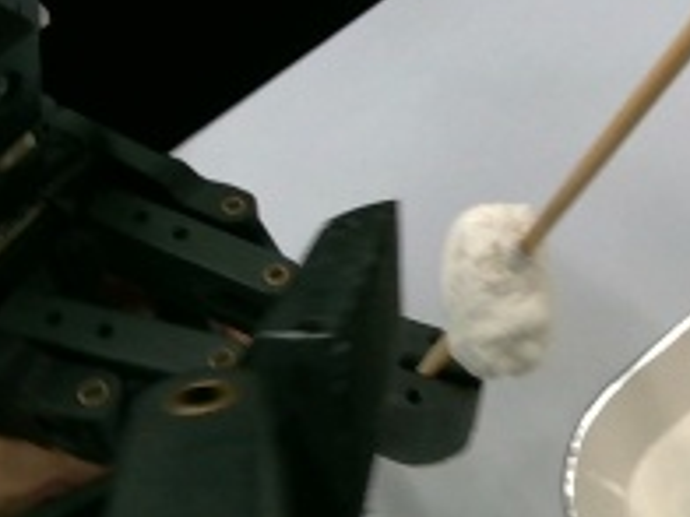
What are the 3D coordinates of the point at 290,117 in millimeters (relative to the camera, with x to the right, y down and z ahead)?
(-27, -75, 417)

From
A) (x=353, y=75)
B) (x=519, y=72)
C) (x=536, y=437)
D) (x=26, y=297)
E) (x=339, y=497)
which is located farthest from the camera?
(x=353, y=75)

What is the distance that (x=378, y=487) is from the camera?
0.221 meters

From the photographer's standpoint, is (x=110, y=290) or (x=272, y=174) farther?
(x=272, y=174)

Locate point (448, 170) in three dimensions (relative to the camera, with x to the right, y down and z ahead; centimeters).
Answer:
(4.2, -3.5, 30.2)

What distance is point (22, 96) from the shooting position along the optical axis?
15.9cm

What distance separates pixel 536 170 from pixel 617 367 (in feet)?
0.311

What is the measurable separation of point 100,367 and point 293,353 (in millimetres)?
98

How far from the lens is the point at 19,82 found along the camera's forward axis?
0.155m

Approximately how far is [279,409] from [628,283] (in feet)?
0.530

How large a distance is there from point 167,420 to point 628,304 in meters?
0.166

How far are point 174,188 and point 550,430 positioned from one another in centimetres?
11.2

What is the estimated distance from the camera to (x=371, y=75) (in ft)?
1.302

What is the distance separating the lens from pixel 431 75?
1.186ft

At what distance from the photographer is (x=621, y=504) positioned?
6.55 inches

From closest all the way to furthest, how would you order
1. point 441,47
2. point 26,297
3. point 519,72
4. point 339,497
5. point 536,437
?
point 339,497 < point 26,297 < point 536,437 < point 519,72 < point 441,47

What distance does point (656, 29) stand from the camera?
0.282m

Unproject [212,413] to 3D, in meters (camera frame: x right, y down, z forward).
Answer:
(-0.011, 0.014, 0.072)

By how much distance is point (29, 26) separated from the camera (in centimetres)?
14.9

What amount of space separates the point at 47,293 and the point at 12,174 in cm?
2.6

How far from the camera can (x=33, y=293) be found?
0.171m

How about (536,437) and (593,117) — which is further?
(593,117)

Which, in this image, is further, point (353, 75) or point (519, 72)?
point (353, 75)
